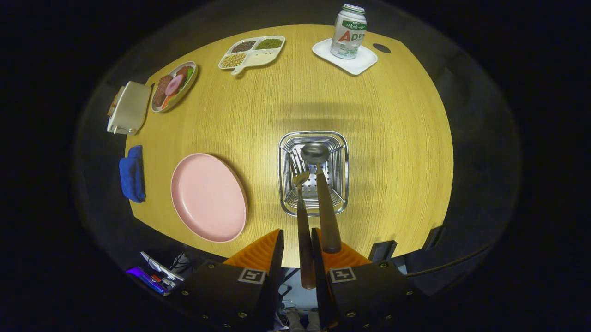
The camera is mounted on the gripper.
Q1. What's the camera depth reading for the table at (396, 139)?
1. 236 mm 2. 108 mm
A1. 1

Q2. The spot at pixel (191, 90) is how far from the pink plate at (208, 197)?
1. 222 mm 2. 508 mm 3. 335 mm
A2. 3

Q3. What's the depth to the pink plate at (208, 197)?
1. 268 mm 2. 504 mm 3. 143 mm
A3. 1

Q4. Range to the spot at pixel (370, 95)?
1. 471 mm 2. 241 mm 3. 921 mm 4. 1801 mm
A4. 2

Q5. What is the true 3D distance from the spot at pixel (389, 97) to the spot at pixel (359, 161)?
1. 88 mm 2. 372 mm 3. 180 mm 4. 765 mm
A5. 3

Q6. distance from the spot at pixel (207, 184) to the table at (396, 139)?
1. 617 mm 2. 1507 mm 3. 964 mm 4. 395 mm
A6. 4

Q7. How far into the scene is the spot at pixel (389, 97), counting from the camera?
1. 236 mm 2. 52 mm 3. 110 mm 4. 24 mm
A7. 1

